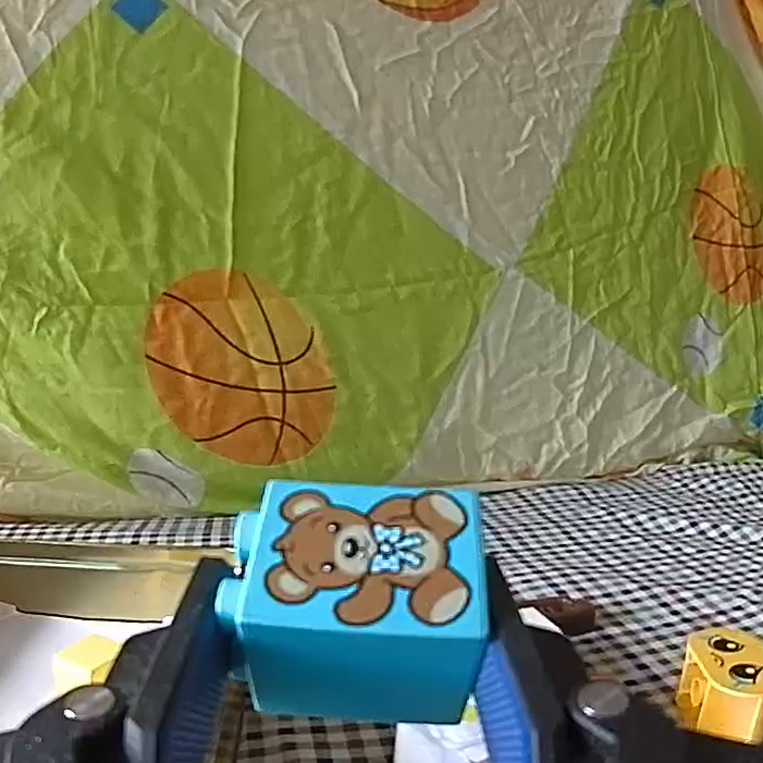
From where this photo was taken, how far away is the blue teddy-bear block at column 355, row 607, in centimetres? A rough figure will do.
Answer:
10 cm
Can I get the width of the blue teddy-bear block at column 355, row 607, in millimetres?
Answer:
42 mm
